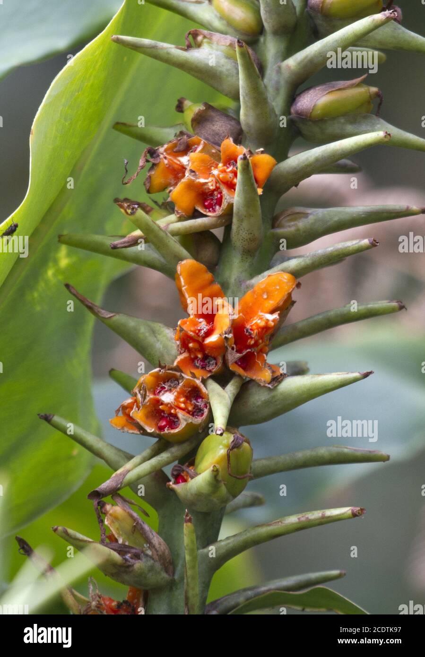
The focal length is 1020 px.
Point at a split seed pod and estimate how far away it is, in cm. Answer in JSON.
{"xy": [125, 548], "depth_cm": 26.8}
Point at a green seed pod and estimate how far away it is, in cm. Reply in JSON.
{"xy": [335, 99], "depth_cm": 28.7}
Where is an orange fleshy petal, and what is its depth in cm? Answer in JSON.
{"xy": [197, 287], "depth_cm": 28.0}
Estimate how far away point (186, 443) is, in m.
0.275
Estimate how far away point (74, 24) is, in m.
0.370
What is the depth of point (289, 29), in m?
0.296
